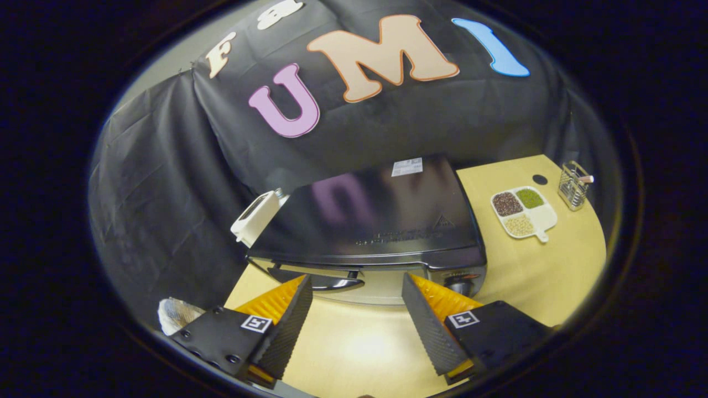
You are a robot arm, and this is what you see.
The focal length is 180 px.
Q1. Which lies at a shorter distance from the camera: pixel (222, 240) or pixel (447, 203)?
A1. pixel (447, 203)

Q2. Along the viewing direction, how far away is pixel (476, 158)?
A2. 0.497 m

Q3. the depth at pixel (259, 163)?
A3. 0.769 m

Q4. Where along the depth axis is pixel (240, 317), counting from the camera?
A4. 0.059 m

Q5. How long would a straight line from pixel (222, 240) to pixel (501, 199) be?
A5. 1.126 m

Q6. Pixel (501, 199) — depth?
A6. 0.329 m

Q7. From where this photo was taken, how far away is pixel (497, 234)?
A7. 0.285 m

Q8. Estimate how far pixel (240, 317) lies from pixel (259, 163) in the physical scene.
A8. 0.882 m

